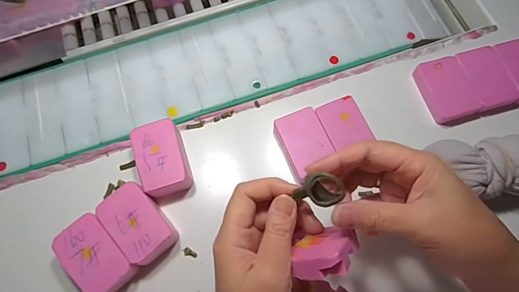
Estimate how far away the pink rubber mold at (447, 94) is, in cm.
38.2
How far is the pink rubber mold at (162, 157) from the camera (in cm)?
36.2
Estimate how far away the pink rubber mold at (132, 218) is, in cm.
34.0
